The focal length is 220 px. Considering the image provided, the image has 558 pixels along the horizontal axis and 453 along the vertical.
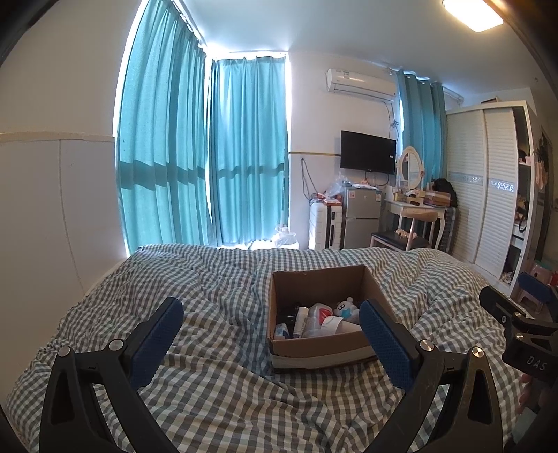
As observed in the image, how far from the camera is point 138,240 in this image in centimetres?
111.3

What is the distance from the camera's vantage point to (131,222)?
1042mm

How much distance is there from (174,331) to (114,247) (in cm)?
90.1

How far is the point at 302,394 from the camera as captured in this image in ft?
0.885

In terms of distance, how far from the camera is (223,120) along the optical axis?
218.9 centimetres

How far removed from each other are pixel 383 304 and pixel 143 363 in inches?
15.67

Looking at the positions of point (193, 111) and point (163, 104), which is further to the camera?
point (193, 111)

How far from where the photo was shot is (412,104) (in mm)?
1935

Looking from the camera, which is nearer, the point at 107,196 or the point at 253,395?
the point at 253,395

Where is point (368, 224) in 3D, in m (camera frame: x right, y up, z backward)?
(1.021, 0.150, -2.075)

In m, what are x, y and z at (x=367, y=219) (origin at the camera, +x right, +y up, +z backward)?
(1.003, 0.196, -2.061)

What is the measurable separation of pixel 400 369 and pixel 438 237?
9.319ft

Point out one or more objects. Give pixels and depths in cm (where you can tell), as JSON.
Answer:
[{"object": "open cardboard box", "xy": [315, 350], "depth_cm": 30.0}, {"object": "dressing table", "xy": [414, 208]}, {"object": "checked bedspread", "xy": [223, 278], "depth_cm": 62.3}, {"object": "white tube", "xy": [300, 321], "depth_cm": 38.4}, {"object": "wardrobe", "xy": [488, 181]}, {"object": "small fridge", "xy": [361, 215], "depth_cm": 204.6}]

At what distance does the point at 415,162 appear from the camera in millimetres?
2127

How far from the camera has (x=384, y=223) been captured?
7.275 ft

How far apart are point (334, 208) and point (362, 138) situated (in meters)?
0.952

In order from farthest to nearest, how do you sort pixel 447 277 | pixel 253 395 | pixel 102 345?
pixel 447 277 → pixel 102 345 → pixel 253 395

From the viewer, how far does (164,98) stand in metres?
1.131
